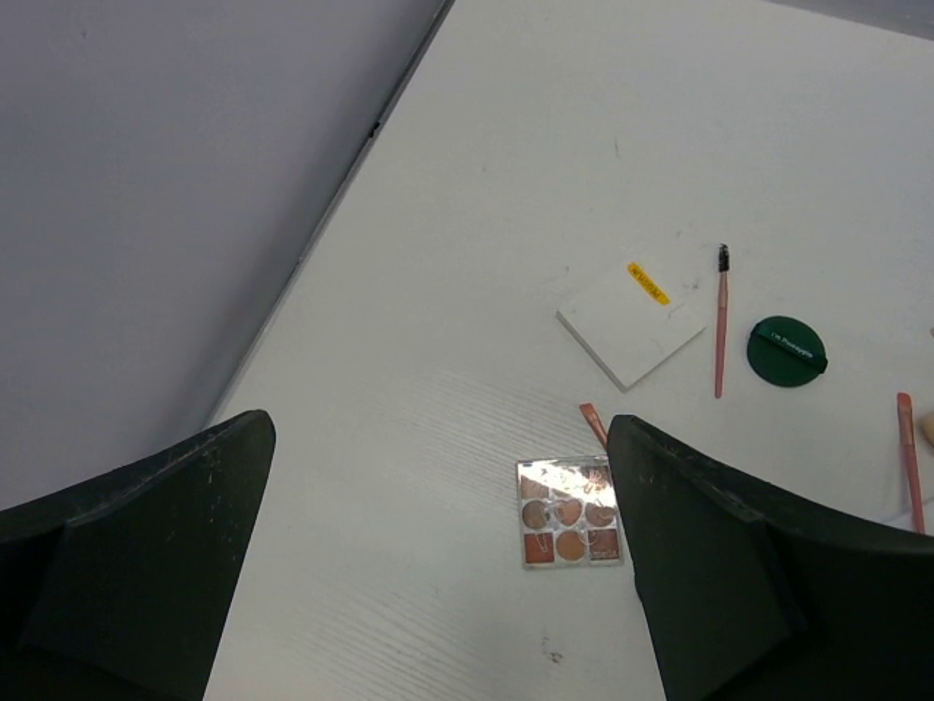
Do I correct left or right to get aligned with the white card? right
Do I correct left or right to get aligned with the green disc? right
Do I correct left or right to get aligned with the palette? right
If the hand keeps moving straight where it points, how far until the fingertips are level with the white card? 7.8 inches
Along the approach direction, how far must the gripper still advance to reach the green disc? 6.8 inches
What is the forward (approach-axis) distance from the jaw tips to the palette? 3.2 inches
